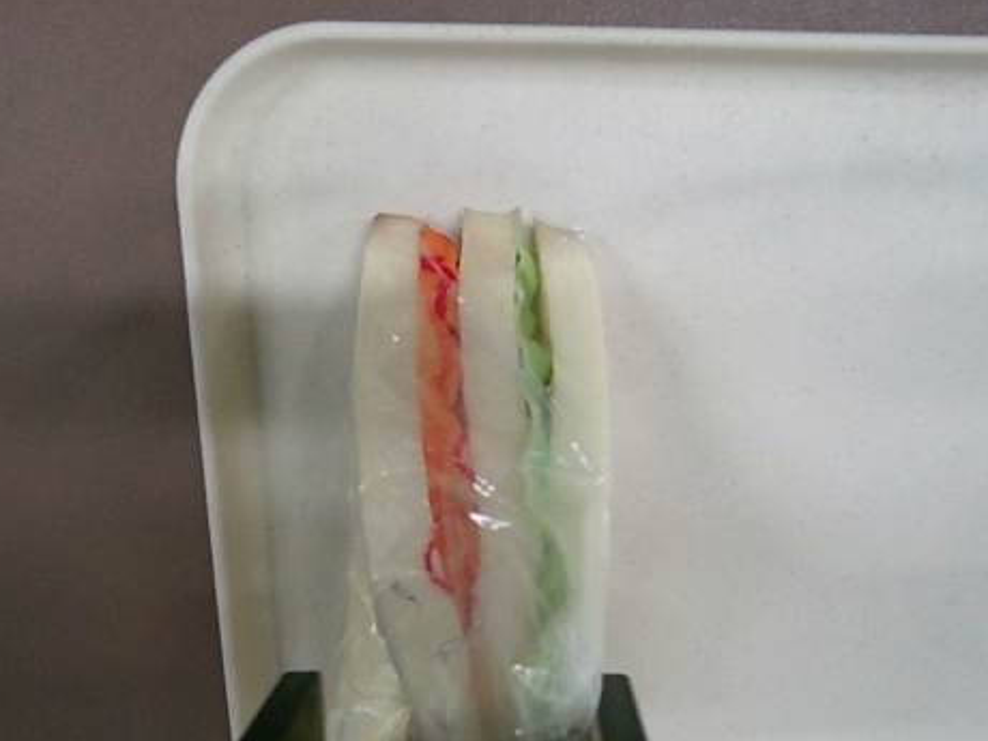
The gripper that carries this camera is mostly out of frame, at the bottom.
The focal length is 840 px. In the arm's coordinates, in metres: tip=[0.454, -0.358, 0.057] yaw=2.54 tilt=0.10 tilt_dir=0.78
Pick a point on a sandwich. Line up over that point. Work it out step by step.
Sandwich: pixel (473, 563)
Going straight down, the gripper lands at: (459, 711)
Offset right in the picture ≈ 0.005 m
Offset up in the picture ≈ 0.039 m
Picture right, in the arm's axes = (cos(yaw), sin(yaw)) = (cos(2.54), sin(2.54)) = (-0.824, 0.566)
Picture up, in the arm's axes = (-sin(yaw), cos(yaw)) = (-0.566, -0.824)
Move = offset right × picture right + offset up × picture up = 0.005 × (-0.824, 0.566) + 0.039 × (-0.566, -0.824) = (-0.026, -0.029) m
Target = tip + move = (0.454, -0.358) + (-0.026, -0.029) = (0.428, -0.387) m
Distance to move = √((-0.026)² + (-0.029)²) = 0.039 m
Lined up already (within 0.02 m)? 0.039 ≥ 0.02, so no
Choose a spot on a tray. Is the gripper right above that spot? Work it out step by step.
Tray: pixel (860, 349)
Going straight down, the gripper lands at: (459, 711)
Offset right in the picture ≈ 0.093 m
Offset up in the picture ≈ 0.062 m
Picture right, in the arm's axes = (cos(yaw), sin(yaw)) = (cos(2.54), sin(2.54)) = (-0.824, 0.566)
Picture up, in the arm's axes = (-sin(yaw), cos(yaw)) = (-0.566, -0.824)
Move = offset right × picture right + offset up × picture up = 0.093 × (-0.824, 0.566) + 0.062 × (-0.566, -0.824) = (-0.112, 0.002) m
Target = tip + move = (0.454, -0.358) + (-0.112, 0.002) = (0.342, -0.356) m
Distance to move = √((-0.112)² + 0.002²) = 0.112 m
Lined up (within 0.02 m)? 0.112 ≥ 0.02, so no
